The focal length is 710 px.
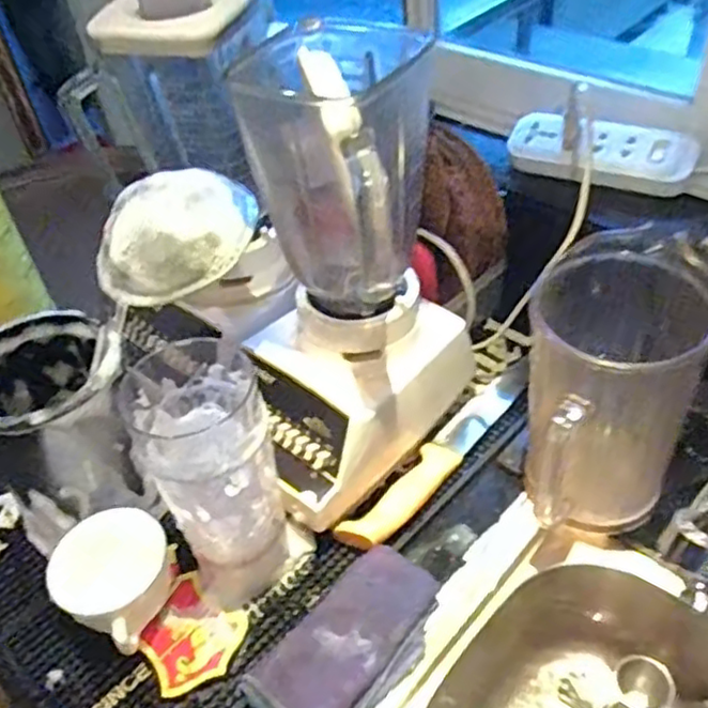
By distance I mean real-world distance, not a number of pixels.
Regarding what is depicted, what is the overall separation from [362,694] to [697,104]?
0.59m

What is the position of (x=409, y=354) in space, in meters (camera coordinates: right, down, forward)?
(0.046, 0.000, 0.601)

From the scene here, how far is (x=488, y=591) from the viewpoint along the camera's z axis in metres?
0.58

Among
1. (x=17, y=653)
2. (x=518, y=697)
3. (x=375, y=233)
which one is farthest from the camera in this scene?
(x=518, y=697)

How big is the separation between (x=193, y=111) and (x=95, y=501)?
326 mm

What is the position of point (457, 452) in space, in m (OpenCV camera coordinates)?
(0.096, 0.092, 0.660)

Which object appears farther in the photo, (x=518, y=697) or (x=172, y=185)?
(x=518, y=697)

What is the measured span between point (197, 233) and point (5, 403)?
244 millimetres

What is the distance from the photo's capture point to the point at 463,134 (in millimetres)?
795

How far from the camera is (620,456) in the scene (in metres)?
0.56

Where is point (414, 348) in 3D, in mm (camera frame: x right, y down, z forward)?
(51, -5, 607)

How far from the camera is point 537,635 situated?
2.037 feet

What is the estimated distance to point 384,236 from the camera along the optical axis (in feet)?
1.51

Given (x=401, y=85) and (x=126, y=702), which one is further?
(x=126, y=702)

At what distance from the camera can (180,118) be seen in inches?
22.10

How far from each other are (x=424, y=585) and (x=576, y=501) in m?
0.15

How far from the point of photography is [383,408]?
0.58 metres

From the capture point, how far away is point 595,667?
0.65 meters

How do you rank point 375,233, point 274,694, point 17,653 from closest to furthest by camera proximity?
point 375,233 < point 274,694 < point 17,653

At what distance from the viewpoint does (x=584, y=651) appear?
65.9 centimetres

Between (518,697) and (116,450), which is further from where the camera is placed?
(518,697)

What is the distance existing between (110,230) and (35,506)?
8.96 inches

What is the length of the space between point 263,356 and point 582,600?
1.147 feet
